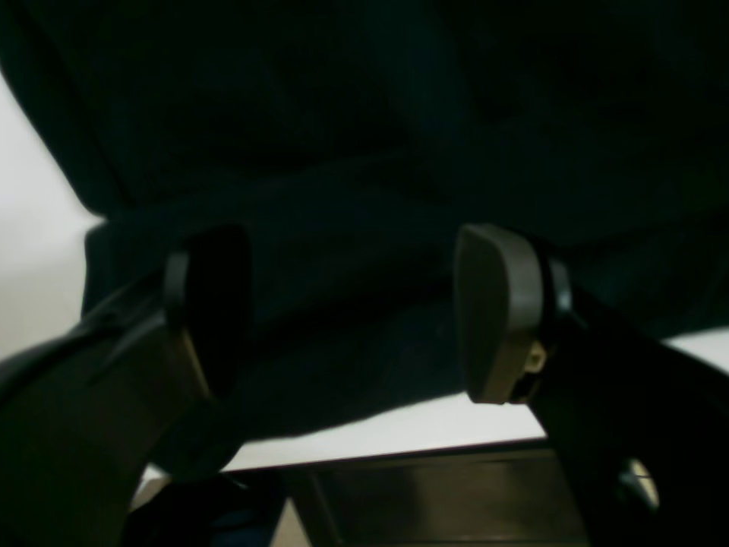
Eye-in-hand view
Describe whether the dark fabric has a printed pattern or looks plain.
It looks plain, with only some soft folds and creases.
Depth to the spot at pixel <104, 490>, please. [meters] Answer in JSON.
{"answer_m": 0.068}
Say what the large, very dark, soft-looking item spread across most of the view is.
It is a piece of dark cloth, possibly a garment.
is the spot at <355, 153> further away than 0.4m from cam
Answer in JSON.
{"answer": false}
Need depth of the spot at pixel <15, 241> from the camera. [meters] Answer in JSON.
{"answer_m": 0.194}
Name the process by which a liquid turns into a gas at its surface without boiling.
Evaporation
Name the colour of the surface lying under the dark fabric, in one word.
White
